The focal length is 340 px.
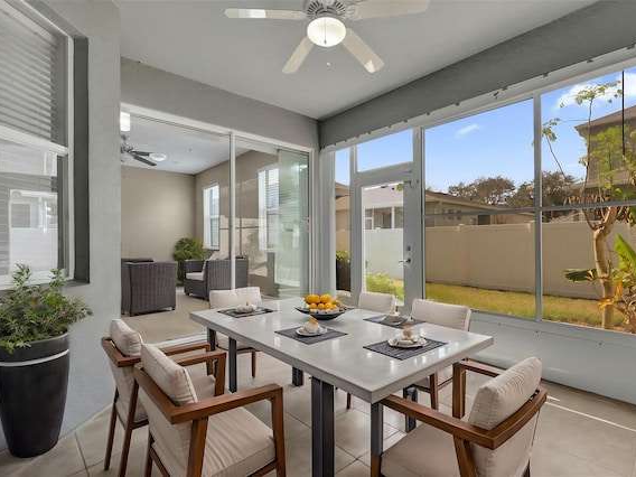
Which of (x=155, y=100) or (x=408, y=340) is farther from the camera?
(x=155, y=100)

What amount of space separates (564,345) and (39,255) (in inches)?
161

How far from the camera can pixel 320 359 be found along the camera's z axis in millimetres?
1483

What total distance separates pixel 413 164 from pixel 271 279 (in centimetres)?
258

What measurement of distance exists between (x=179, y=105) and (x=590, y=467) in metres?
4.50

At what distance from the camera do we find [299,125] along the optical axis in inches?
194

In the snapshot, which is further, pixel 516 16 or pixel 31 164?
pixel 516 16

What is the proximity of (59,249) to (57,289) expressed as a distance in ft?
1.65

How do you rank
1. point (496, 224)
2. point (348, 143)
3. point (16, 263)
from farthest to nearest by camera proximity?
point (348, 143) → point (496, 224) → point (16, 263)

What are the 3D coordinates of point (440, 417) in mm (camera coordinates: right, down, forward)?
(419, 610, 1151)

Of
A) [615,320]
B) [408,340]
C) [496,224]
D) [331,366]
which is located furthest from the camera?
[496,224]

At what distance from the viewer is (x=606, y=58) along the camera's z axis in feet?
8.32

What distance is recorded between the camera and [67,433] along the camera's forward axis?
7.14 ft

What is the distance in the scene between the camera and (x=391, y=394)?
1285mm

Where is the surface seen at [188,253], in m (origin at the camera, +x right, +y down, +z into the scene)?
(-3.18, 0.37, 8.30)

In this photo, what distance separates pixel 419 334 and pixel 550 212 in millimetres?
2038

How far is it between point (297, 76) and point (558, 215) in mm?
2965

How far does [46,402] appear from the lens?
1.93m

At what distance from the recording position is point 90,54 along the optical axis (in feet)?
8.00

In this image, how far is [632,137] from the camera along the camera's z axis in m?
2.60

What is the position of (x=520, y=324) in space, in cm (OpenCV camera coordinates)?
(188, 80, 313)

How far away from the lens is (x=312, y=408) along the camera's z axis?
1462 millimetres

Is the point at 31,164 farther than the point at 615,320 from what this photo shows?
No
